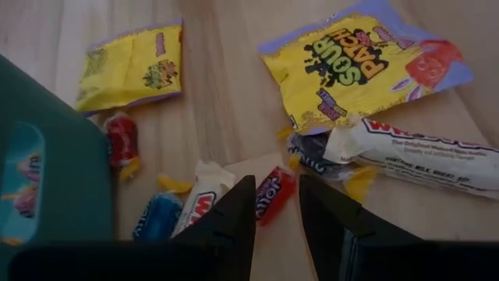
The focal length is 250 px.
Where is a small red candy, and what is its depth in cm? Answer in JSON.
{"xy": [272, 191], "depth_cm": 12.1}
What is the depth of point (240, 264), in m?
0.067
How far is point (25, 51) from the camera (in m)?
0.229
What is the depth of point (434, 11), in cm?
14.3
